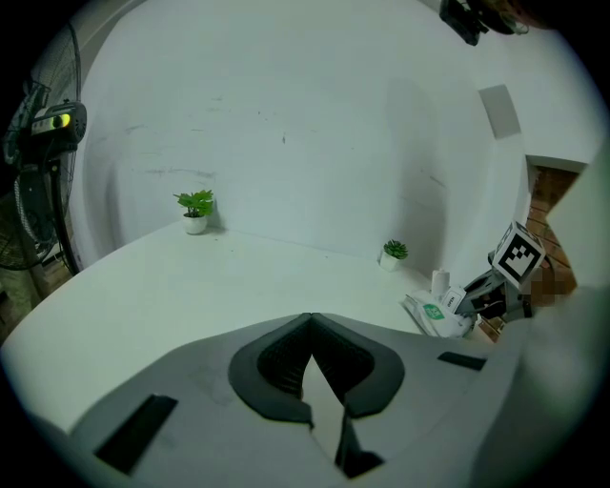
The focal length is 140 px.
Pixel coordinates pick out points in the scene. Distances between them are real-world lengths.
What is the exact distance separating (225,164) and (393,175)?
1.404 ft

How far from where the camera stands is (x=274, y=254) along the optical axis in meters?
0.298

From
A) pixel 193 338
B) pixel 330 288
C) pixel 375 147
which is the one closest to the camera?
pixel 193 338

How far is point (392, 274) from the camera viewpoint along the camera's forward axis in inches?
13.97

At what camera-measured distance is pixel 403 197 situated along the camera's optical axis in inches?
13.84

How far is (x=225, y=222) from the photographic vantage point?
1.133ft

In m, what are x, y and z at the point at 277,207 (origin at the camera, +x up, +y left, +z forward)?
(0.093, 0.072, 0.343)

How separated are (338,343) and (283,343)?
0.106 ft

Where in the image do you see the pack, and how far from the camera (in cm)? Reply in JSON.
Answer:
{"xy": [434, 312], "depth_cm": 17.5}

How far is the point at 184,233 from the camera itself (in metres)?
0.270

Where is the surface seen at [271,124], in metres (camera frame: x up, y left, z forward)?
(0.279, 0.083, 0.269)

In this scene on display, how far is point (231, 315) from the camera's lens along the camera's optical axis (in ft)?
0.470

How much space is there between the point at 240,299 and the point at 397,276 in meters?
0.375

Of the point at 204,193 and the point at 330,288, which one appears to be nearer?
the point at 330,288

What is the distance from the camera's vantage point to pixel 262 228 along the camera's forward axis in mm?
358

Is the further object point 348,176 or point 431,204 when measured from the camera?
point 431,204

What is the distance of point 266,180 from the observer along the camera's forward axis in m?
0.318

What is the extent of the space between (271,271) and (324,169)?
0.259 metres
